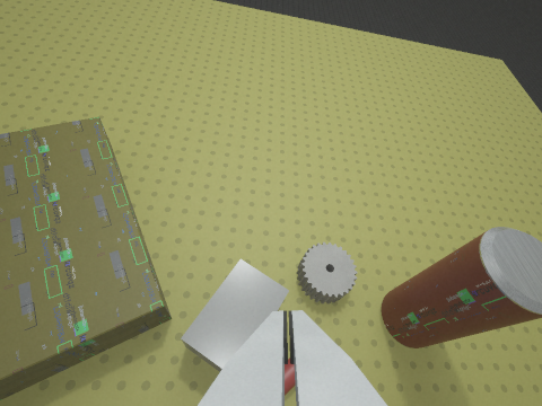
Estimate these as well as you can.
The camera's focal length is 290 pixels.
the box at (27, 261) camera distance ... 21.0 centimeters
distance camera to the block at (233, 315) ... 21.1 centimeters
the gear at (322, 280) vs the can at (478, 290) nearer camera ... the can
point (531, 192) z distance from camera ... 39.3 centimeters
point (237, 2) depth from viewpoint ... 225.9 centimeters
